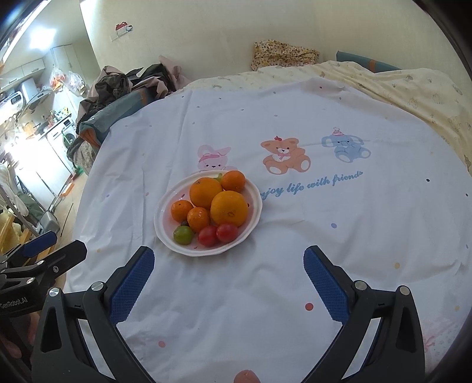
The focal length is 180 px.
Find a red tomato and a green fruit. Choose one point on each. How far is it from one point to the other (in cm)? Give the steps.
Red tomato: at (227, 232), depth ~ 26.8 cm
Green fruit: at (182, 234), depth ~ 29.0 cm
Gap across the image ~ 7.4 cm
Depth gap = 29.0 - 26.8 = 2.2 cm
Distance = sqrt(gap across the image**2 + depth gap**2) = sqrt(7.4**2 + 2.2**2) = 7.7 cm
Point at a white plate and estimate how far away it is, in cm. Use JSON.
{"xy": [164, 225], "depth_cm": 32.0}
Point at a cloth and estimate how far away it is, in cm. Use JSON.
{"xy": [382, 201], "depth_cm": 24.5}
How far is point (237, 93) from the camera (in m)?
0.743
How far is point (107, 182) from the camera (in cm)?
43.7
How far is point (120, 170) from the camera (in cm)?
46.0
